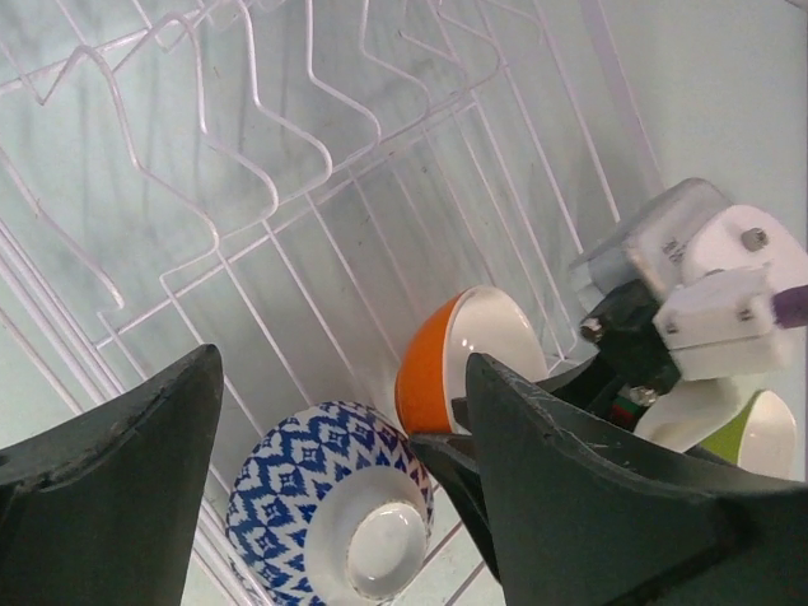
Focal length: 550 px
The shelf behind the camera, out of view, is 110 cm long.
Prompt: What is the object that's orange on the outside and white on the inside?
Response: A bowl or cup

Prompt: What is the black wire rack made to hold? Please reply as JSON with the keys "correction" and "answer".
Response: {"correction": "The wire rack is white, not black.", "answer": "It looks like a rack for holding dishes."}

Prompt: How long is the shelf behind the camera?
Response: The shelf behind the camera is 110 cm long.

Prompt: Quick sanity check: is the blue-and-white bowl located at (314, 484) closer than 9 centimetres to the end effector tips? Write 1 for yes and 0 for no.
Response: 0

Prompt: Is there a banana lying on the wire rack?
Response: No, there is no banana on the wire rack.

